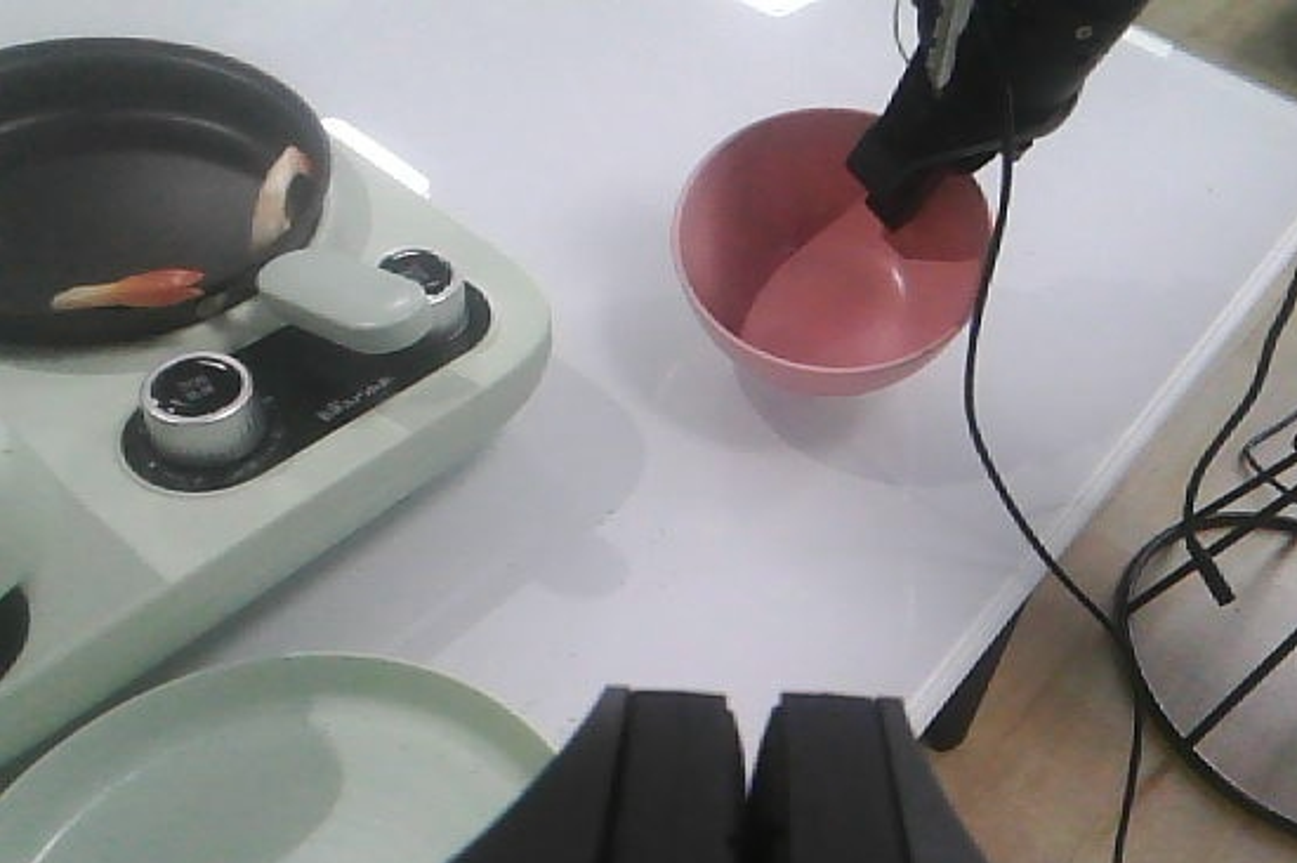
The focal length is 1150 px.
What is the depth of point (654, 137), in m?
0.623
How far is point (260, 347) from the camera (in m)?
0.403
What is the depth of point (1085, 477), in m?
0.510
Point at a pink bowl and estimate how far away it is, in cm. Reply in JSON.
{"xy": [833, 305], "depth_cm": 51.7}
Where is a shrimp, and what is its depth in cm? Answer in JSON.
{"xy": [173, 284], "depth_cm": 38.3}
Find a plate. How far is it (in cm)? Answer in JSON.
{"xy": [251, 807], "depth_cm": 35.9}
